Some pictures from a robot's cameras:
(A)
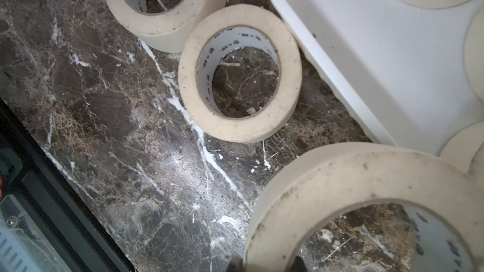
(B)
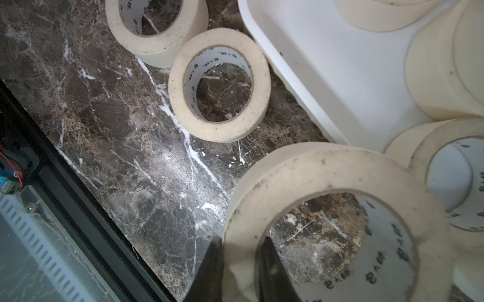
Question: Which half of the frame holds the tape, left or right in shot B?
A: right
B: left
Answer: B

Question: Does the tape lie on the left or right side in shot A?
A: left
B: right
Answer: A

